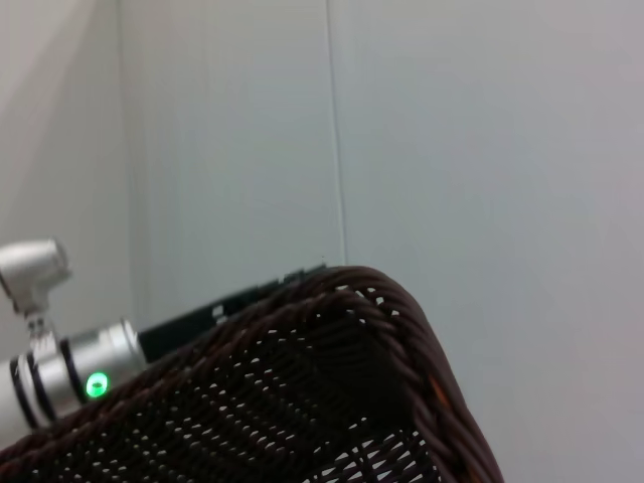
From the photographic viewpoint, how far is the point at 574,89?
0.451 meters

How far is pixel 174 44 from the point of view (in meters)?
1.034

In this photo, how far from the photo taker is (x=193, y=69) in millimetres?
970

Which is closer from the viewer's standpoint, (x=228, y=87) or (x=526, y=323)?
(x=526, y=323)

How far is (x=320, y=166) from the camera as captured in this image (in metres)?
0.687

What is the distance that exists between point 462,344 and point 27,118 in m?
0.862

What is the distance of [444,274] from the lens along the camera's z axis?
53.3 centimetres

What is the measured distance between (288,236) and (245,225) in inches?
4.15

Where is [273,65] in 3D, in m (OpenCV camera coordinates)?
(-0.071, -0.226, 0.782)

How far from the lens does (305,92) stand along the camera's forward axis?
72.1 centimetres

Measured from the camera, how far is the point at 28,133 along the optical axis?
1.030 metres

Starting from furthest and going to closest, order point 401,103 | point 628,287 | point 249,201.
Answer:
1. point 249,201
2. point 401,103
3. point 628,287

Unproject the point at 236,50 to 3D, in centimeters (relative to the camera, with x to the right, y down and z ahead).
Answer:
(-12.9, -27.0, 86.1)

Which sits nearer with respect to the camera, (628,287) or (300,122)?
(628,287)

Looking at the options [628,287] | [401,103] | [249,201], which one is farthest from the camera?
[249,201]

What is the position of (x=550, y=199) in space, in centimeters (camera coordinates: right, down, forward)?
(16.6, -3.2, 45.8)

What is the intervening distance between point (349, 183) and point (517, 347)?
25.5cm

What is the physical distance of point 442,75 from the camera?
550 mm

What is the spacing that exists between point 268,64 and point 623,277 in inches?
21.01

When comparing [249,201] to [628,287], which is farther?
[249,201]

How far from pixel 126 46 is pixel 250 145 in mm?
564

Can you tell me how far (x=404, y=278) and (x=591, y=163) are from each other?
7.82 inches

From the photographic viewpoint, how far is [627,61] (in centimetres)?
42.3
